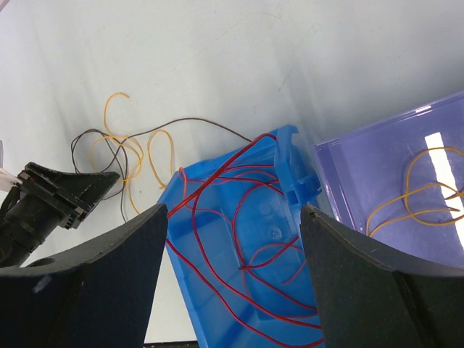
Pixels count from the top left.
How far must the end effector move forward until its tips are level with the blue bin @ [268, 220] in centimeters? Number only.
10.1
My fingers vs the blue bin: how far apart, left to right in centimeters? Number only. Count left as positive.
-4.3
